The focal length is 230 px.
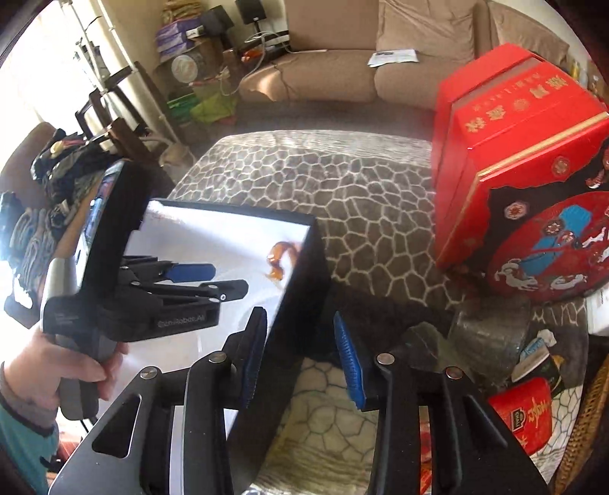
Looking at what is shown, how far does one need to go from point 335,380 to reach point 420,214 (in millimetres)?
242

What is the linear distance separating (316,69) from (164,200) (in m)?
0.852

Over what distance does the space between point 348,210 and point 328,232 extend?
0.153 ft

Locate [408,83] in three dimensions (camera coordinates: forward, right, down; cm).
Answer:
(60.8, 39.1, -60.3)

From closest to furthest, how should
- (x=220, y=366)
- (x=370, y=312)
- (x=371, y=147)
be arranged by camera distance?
(x=220, y=366) → (x=370, y=312) → (x=371, y=147)

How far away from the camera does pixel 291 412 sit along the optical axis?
206 millimetres

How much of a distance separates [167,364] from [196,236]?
0.190m

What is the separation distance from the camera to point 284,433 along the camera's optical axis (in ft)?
0.637

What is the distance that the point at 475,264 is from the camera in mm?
151

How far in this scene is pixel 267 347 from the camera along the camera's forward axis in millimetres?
140

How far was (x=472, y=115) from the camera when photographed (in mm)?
109

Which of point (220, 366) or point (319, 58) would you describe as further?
point (319, 58)

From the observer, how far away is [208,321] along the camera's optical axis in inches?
5.58

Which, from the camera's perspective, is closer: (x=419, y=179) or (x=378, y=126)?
(x=419, y=179)

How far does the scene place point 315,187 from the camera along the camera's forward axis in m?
0.361

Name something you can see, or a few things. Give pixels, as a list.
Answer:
- beige sofa (381, 50)
- tall red gift box (514, 133)
- round red tin (552, 248)

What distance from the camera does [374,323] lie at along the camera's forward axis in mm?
239

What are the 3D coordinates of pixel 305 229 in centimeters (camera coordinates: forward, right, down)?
(19.6, 0.5, -1.9)
